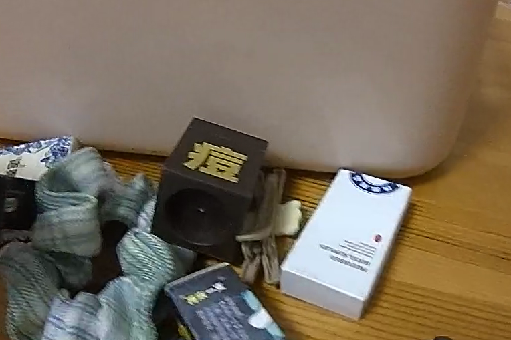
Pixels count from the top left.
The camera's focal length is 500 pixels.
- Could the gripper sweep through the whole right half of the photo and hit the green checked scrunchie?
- No
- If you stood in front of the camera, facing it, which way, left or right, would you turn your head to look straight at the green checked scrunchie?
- Right
